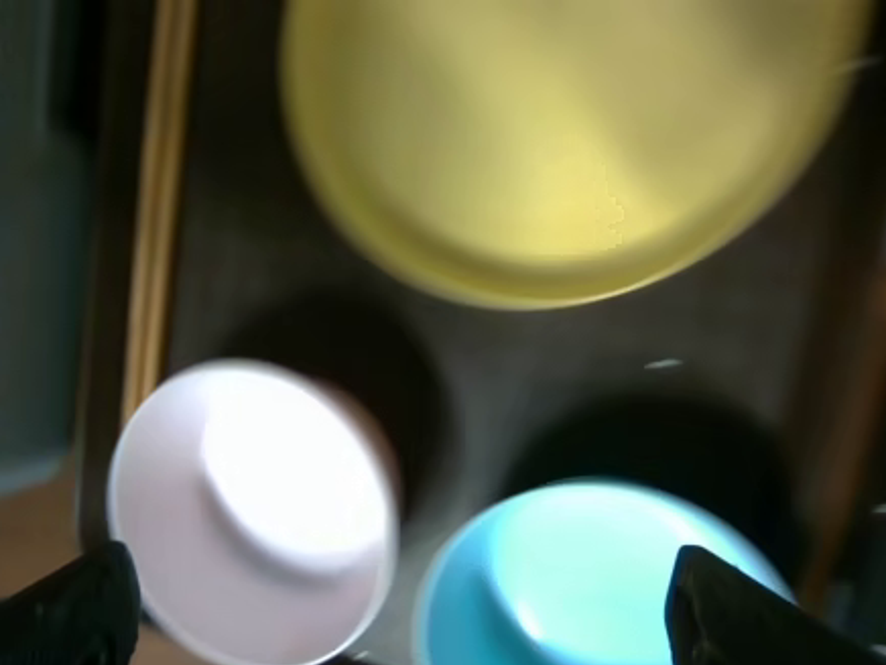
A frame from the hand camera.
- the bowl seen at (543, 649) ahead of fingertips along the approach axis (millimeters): 120
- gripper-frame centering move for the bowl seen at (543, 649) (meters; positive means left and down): -0.06, 0.14
